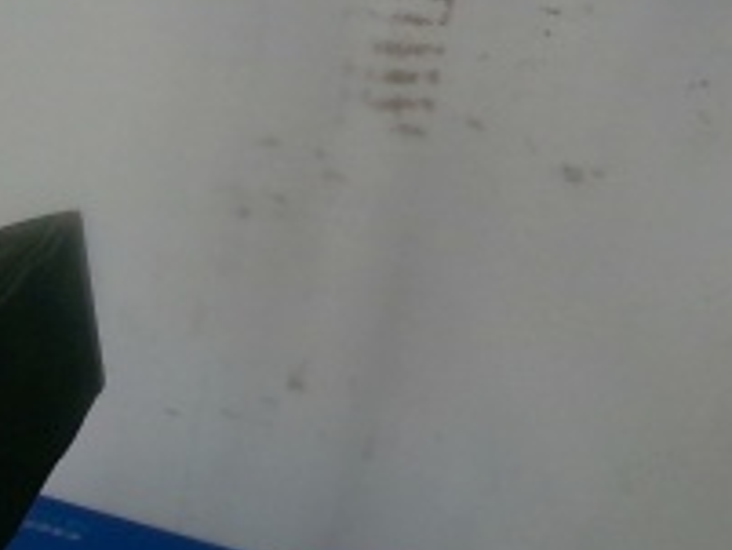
[request] Give me the range from the camera to the surface at [5, 391].
[reply] Close to 7.4 cm.
[request] Give me the range from the camera to the surface at [595, 103].
[reply] Close to 30.6 cm.
[request] Give me the range from the camera to the surface at [41, 103].
[reply] Close to 34.3 cm.
[request] Give me the range from the camera to the surface at [23, 60].
[reply] Close to 34.2 cm.
[request] Give me the range from the camera to the surface at [366, 220].
[reply] Close to 32.7 cm.
[request] Give me the range from the camera to the surface at [325, 173].
[reply] Close to 32.7 cm.
